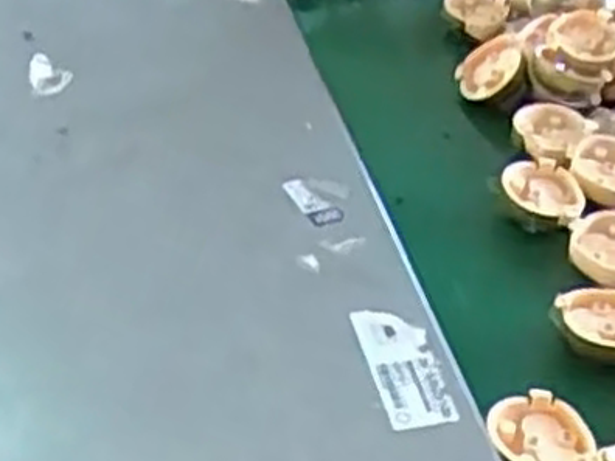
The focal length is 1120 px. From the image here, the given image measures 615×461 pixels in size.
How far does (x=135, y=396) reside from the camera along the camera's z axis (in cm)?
51.5

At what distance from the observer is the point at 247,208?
2.067ft

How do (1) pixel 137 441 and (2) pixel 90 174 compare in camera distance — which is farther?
(2) pixel 90 174

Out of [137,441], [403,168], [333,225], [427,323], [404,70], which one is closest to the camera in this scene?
[137,441]

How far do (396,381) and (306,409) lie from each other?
46 mm

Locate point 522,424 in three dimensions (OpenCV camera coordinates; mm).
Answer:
(99, 90, 513)

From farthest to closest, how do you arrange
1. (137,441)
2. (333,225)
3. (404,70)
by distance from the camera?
(404,70), (333,225), (137,441)

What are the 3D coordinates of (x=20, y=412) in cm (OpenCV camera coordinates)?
(-13.2, 8.4, 52.4)

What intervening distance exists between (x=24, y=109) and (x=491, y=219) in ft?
0.933

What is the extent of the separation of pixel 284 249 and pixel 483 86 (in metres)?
0.223

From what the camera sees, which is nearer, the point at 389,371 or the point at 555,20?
the point at 389,371

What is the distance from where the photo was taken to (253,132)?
2.229ft

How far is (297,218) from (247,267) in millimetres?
45

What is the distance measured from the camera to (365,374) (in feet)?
1.714

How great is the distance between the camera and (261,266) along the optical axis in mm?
595

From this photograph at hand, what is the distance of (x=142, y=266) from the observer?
60.2 centimetres

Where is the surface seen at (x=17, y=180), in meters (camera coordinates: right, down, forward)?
(-0.161, -0.028, 0.636)

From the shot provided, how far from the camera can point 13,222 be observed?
61.9 centimetres

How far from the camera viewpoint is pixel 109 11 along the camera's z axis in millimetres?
778

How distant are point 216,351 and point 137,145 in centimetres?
18.2

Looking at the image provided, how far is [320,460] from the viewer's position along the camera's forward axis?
18.77 inches

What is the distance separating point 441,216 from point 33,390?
26.9 cm

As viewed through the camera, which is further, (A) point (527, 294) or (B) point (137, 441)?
(A) point (527, 294)
